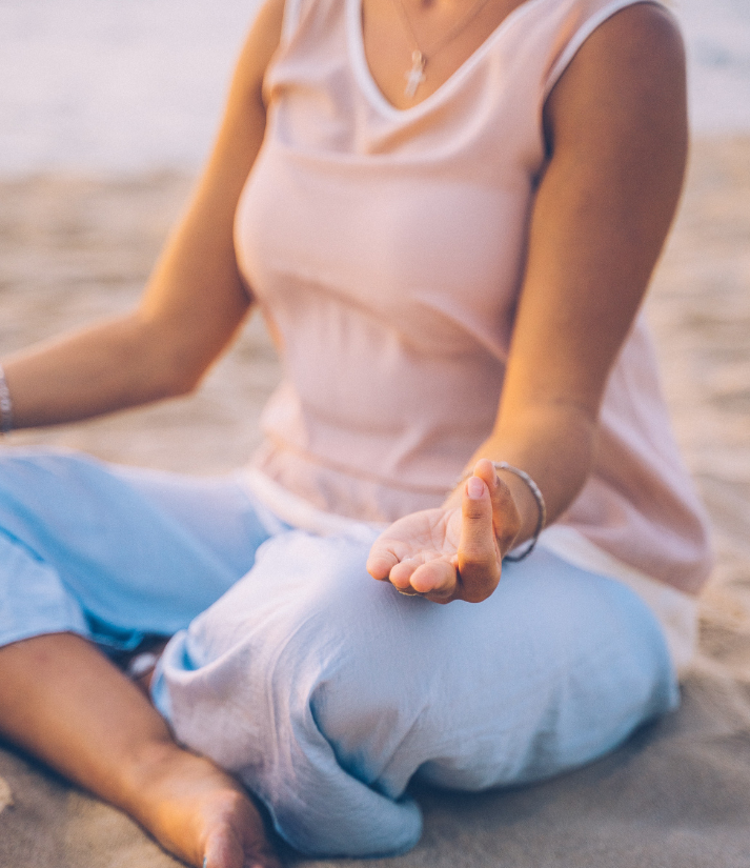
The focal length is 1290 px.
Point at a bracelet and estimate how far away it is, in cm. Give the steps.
Location: (535, 497)
Edges: (506, 461), (535, 544)
Size in the image = sqrt((535 - 506)^2 + (544 - 461)^2) = 88 px
Actual size: about 5.8 cm
Distance from the camera = focal length * actual size / size in the image = 1290 * 5.8 / 88 = 85.0 cm
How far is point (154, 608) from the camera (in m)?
1.035
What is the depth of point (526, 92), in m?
0.917
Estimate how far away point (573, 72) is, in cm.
90.8
